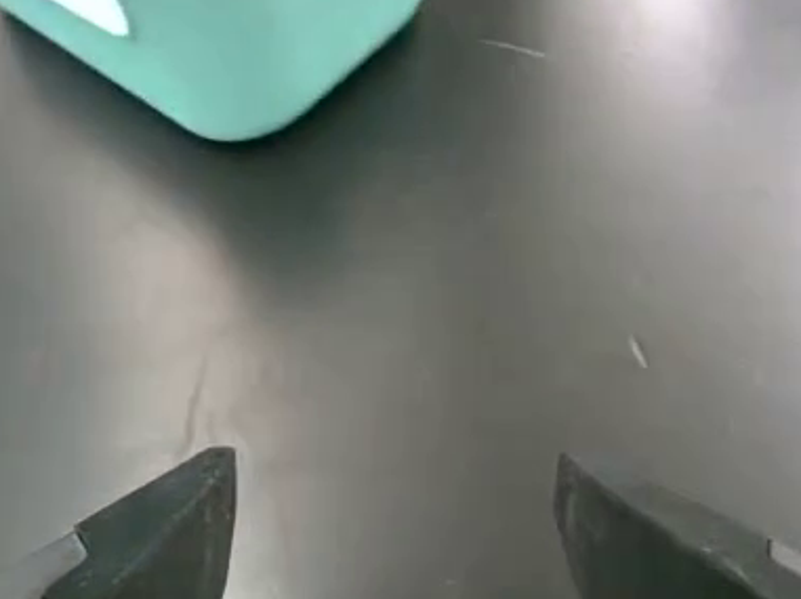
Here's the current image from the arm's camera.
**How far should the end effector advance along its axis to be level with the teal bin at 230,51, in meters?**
Approx. 0.150 m

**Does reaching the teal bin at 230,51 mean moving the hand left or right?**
Left

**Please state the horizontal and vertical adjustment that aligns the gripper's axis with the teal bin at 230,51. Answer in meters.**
Left: 0.046 m, then up: 0.077 m

